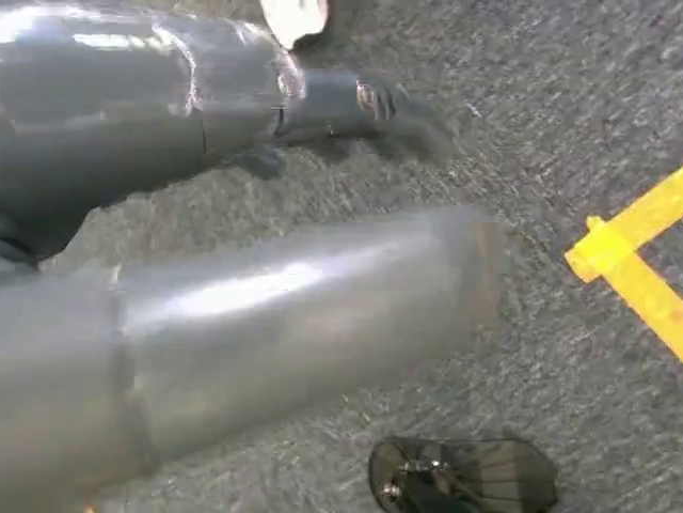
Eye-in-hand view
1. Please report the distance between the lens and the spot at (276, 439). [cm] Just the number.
67.3
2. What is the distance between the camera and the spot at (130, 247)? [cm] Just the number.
85.7
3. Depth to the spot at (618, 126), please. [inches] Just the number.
20.7
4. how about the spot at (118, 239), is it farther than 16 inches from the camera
Yes
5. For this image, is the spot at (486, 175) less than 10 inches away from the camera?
No
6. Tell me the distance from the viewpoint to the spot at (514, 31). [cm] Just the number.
59.6
